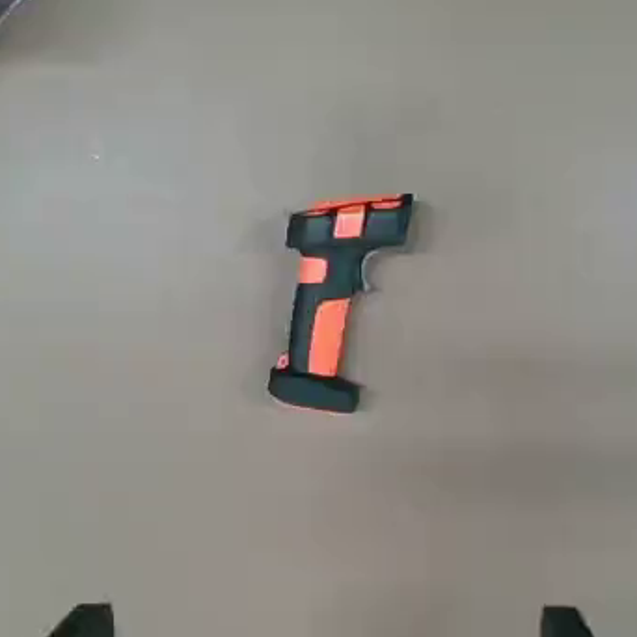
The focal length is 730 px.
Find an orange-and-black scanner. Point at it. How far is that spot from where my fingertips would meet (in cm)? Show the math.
Where the fingertips would meet: at (331, 617), depth ≈ 15.6 cm
Orange-and-black scanner: at (332, 298), depth ≈ 61.3 cm
Forward = object depth - fingertip depth = 61.3 - 15.6 = 45.7 cm
Right of the fingertips ≈ -2.4 cm
Down from the fingertips ≈ -12.2 cm
Straight-line distance = sqrt(forward^2 + right^2 + down^2) = sqrt(45.7^2 + (-2.4)^2 + (-12.2)^2) = 47.4 cm
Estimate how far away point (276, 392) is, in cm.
62.5
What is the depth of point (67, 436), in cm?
65.2
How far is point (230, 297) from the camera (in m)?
0.638
